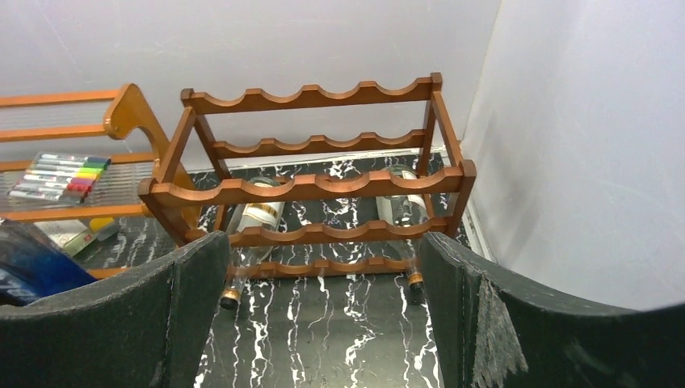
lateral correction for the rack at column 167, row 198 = Left
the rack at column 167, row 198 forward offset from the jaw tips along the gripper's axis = 8 in
